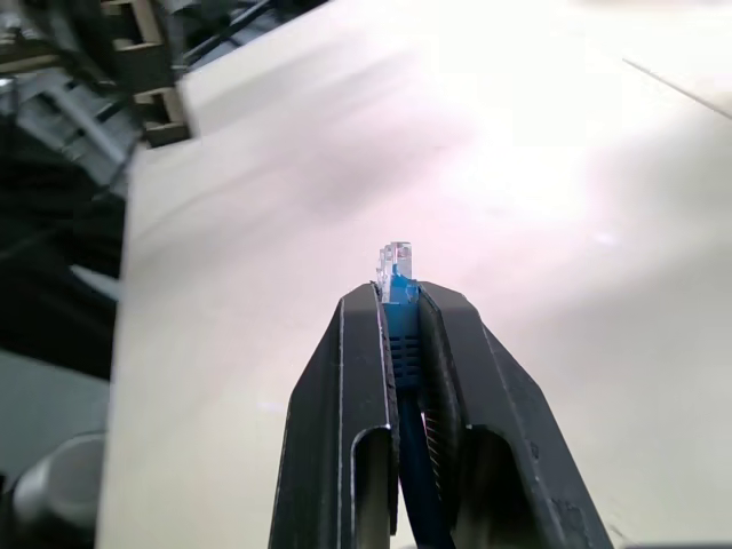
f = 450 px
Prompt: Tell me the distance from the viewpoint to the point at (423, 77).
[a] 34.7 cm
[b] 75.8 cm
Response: a

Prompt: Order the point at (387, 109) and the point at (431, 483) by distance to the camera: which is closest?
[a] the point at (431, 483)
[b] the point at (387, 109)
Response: a

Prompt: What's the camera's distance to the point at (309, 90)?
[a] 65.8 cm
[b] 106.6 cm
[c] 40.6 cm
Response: c

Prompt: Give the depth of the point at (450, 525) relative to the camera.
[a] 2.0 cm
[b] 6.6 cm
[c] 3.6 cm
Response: b

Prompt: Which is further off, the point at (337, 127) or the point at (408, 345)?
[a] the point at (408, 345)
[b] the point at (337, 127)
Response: b

